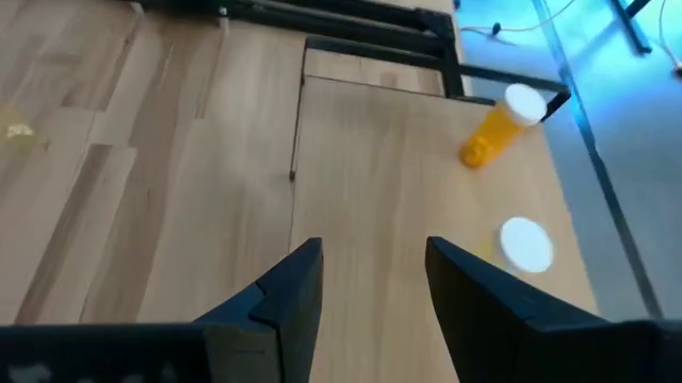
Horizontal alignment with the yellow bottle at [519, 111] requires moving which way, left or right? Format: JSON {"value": "right"}
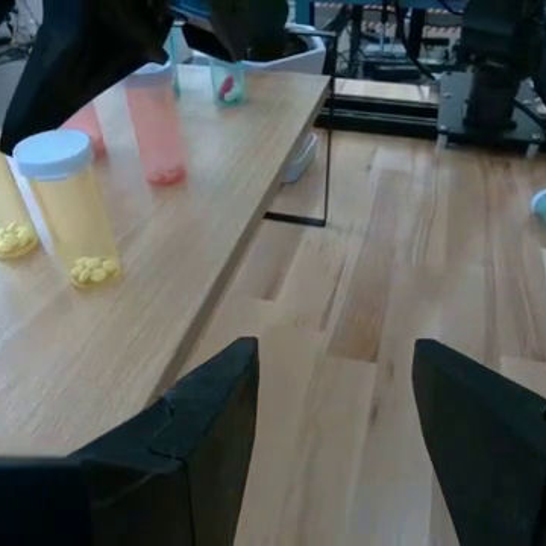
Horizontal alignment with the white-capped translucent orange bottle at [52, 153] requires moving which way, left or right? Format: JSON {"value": "left"}
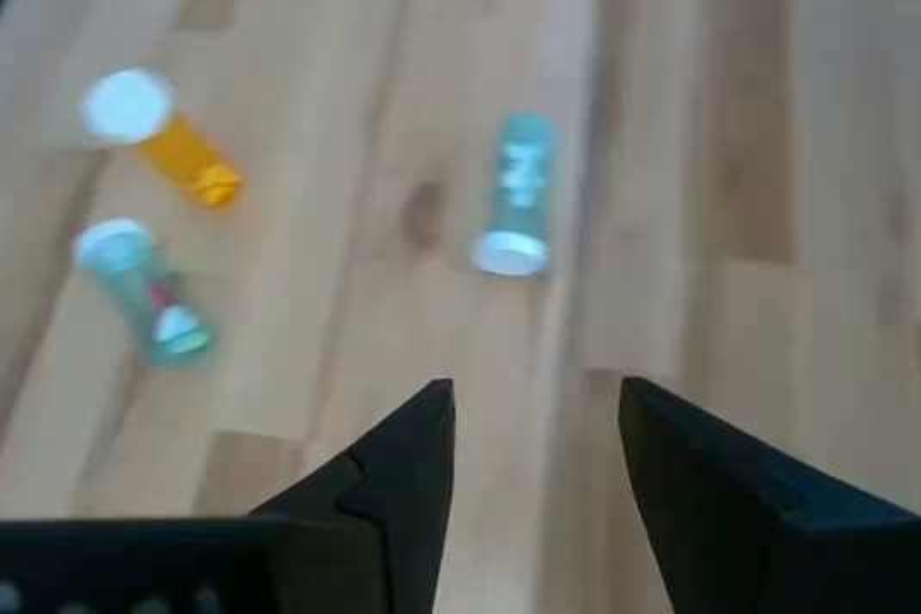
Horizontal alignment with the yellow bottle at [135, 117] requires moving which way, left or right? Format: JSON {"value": "left"}
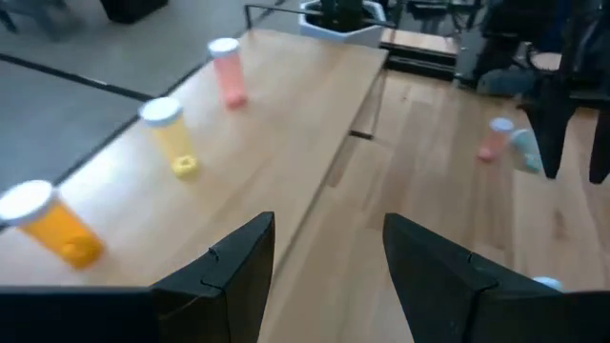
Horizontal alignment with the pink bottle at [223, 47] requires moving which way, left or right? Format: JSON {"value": "left"}
